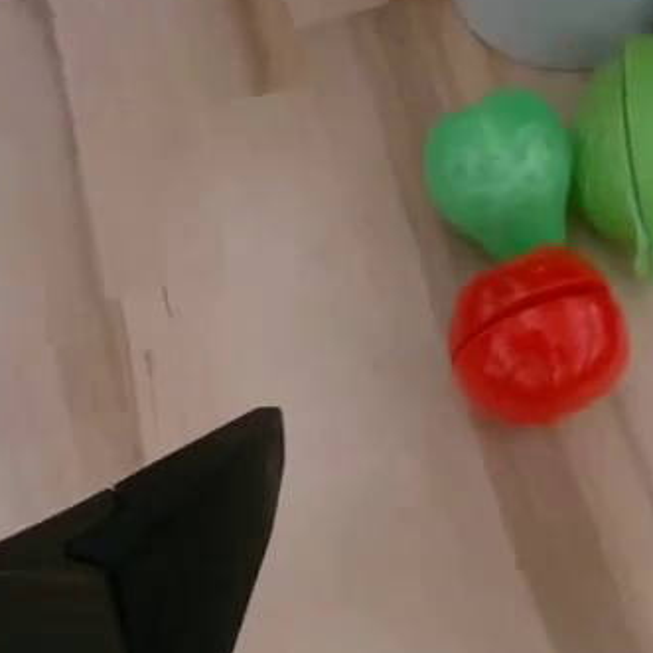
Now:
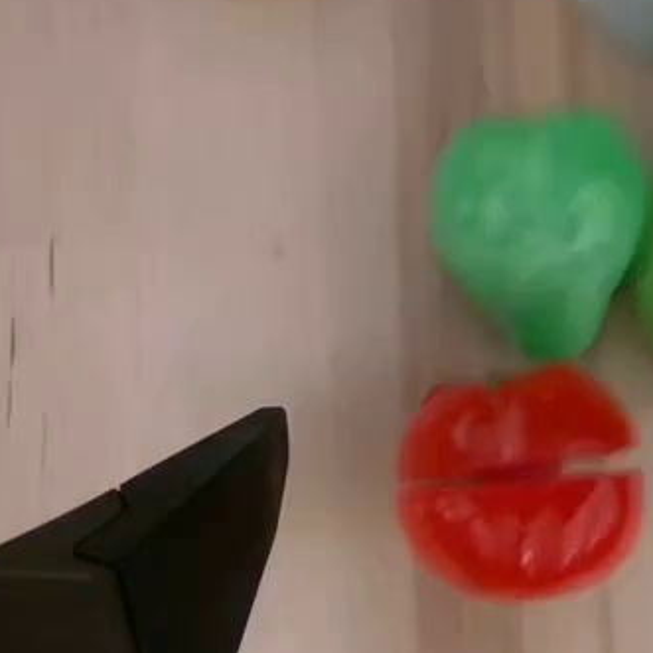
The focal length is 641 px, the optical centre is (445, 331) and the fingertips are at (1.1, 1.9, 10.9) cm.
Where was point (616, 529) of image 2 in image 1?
[611, 343]
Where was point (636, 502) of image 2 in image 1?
[619, 316]
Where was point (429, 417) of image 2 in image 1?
[460, 306]
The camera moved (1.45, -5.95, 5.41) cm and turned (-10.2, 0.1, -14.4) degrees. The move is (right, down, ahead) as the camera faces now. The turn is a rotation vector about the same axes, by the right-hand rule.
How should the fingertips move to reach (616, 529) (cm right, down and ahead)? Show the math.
In image 1: (611, 343)
Lens distortion: small
With the camera's turn undone = (611, 343) rotated by (10.2, -0.1, 14.4) degrees = (617, 271)
Disparity in y = 271 - 529 = -258 px
Pixels from centre = 271 - 331 = -60 px
Depth = (focal length × move down - pixels from centre × move ahead) / disparity = (641 × (-5.95) - (-60) × 5.41) / (-258) = (-3813.95 - (-324.6)) / (-258) = -3489.35 / (-258) = 13.5 cm
Right of the camera = (x - centre x) × depth / focal length = (616 - 445) × 13.5 / 641 = 3.6 cm
Down from the camera = (y - centre y) × depth / focal length = (529 - 331) × 13.5 / 641 = 4.2 cm
Offset = (right, down, depth) - fingertips = (3.6, 4.2, 13.5) - (1.1, 1.9, 10.9) = (2.5, 2.3, 2.6) cm
Between the fingers? no
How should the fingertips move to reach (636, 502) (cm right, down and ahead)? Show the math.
In image 1: (619, 316)
Lens distortion: small
With the camera's turn undone = (619, 316) rotated by (10.2, -0.1, 14.4) degrees = (633, 246)
Disparity in y = 246 - 502 = -256 px
Pixels from centre = 246 - 331 = -85 px
Depth = (focal length × move down - pixels from centre × move ahead) / disparity = (641 × (-5.95) - (-85) × 5.41) / (-256) = (-3813.95 - (-459.85)) / (-256) = -3354.1 / (-256) = 13.1 cm
Right of the camera = (x - centre x) × depth / focal length = (636 - 445) × 13.1 / 641 = 3.9 cm
Down from the camera = (y - centre y) × depth / focal length = (502 - 331) × 13.1 / 641 = 3.5 cm
Offset = (right, down, depth) - fingertips = (3.9, 3.5, 13.1) - (1.1, 1.9, 10.9) = (2.8, 1.6, 2.2) cm
Between the fingers? no
